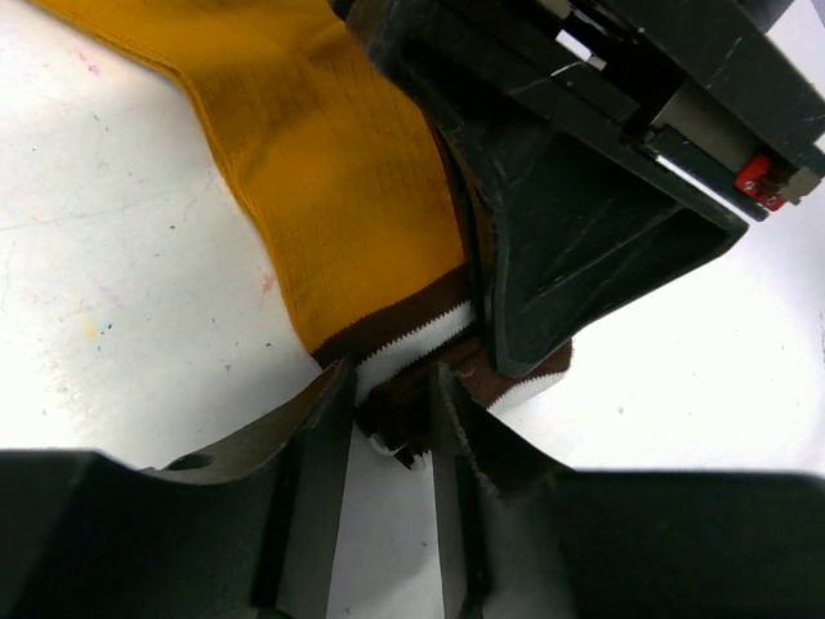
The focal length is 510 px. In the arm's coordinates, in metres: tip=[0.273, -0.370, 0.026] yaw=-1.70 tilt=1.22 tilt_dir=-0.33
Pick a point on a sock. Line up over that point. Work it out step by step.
Sock: at (325, 154)
Going straight down, the gripper lands at: (381, 375)
Gap right in the picture: about -0.024 m
Gap up in the picture: about 0.068 m
Picture right, in the arm's axes = (cos(yaw), sin(yaw)) = (cos(-1.70), sin(-1.70)) = (-0.129, -0.992)
Picture up, in the arm's axes = (-sin(yaw), cos(yaw)) = (0.992, -0.129)
Move = gap right * picture right + gap up * picture up = -0.024 * (-0.129, -0.992) + 0.068 * (0.992, -0.129) = (0.071, 0.015) m
Target = tip + move = (0.273, -0.370) + (0.071, 0.015) = (0.344, -0.355) m
Distance to move = sqrt(0.071^2 + 0.015^2) = 0.073 m
Lined up to begin with (within 0.02 m)? 0.073 >= 0.02, so no
